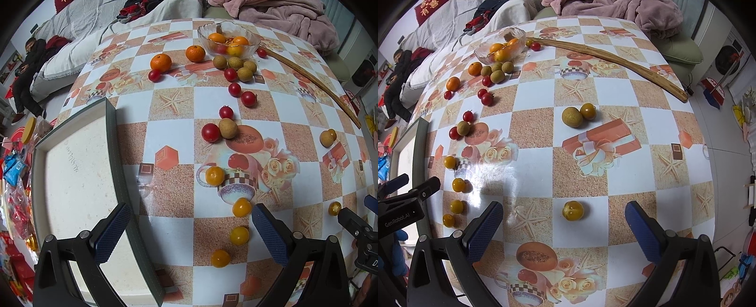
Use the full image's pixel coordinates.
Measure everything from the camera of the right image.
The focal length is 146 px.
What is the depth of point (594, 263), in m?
0.140
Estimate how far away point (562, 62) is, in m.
0.231
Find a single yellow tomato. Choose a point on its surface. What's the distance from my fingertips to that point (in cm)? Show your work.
Where the fingertips would meet: pixel (564, 201), depth ~ 12.9 cm
Single yellow tomato: pixel (573, 210), depth ~ 14.5 cm
Forward = object depth - fingertip depth = 14.5 - 12.9 = 1.6 cm
Right of the fingertips ~ 0.9 cm
Down from the fingertips ~ 1.5 cm
Total distance = sqrt(forward**2 + right**2 + down**2) = sqrt(1.6**2 + 0.9**2 + 1.5**2) = 2.4 cm
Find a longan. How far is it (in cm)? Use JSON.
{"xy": [572, 117], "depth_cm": 17.1}
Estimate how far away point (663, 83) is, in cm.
18.9
